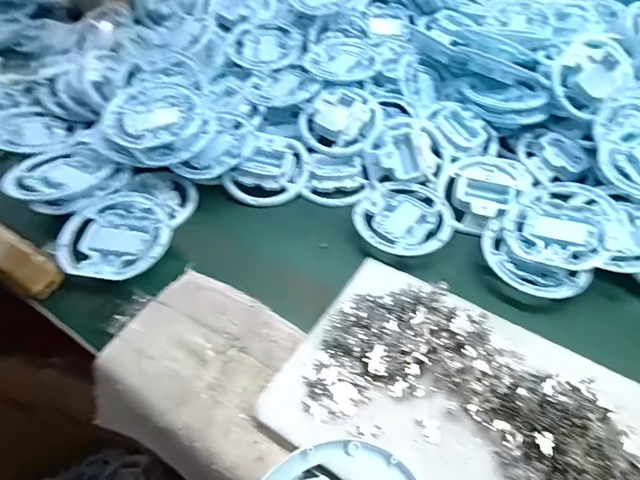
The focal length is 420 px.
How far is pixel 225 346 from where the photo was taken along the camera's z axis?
0.370m

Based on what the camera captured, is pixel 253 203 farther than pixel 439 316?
Yes

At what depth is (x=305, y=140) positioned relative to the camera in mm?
531

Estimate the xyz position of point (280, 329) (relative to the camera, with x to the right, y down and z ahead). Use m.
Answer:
(-0.035, 0.080, 0.379)

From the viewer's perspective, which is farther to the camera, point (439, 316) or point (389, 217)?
point (389, 217)

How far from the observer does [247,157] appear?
499 millimetres

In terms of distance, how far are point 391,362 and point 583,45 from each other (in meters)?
0.458

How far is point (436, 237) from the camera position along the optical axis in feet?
1.419

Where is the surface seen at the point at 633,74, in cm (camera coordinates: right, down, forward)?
(40.0, -21.2, 50.3)

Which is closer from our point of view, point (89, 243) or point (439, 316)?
point (439, 316)

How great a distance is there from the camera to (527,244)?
418mm

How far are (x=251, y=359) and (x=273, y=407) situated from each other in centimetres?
5.2

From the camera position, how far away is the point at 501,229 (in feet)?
1.429

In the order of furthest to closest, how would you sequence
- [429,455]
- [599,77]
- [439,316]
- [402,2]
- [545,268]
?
[402,2]
[599,77]
[545,268]
[439,316]
[429,455]

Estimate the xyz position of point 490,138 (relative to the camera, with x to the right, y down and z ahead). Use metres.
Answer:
(0.219, -0.130, 0.520)

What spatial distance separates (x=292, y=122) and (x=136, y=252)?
0.257m

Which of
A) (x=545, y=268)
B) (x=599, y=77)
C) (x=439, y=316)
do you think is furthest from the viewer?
(x=599, y=77)

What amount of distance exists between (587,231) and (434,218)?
0.152 metres

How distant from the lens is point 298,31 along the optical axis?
2.130 feet

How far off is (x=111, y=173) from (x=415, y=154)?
348 mm

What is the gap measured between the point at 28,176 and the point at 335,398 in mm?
427

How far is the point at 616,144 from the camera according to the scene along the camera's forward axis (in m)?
0.459

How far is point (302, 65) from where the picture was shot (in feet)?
1.927
